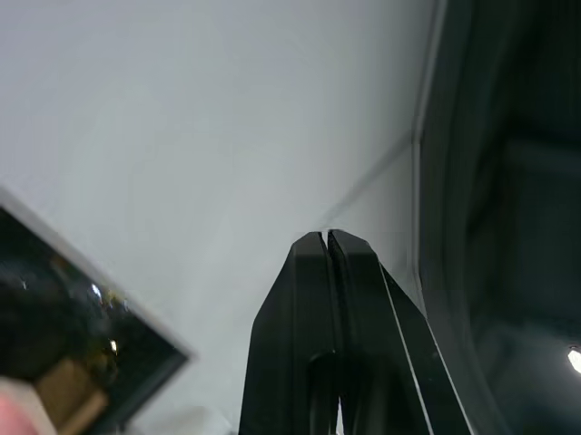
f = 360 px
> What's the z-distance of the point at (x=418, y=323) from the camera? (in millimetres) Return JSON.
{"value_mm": 65}
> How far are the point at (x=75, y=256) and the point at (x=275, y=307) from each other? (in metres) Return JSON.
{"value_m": 0.959}
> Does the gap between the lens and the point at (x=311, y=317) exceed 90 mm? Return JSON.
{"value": false}
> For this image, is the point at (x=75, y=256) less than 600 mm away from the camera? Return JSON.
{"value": false}
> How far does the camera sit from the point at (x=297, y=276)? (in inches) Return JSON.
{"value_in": 2.9}
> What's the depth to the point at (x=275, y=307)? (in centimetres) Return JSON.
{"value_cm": 6.9}
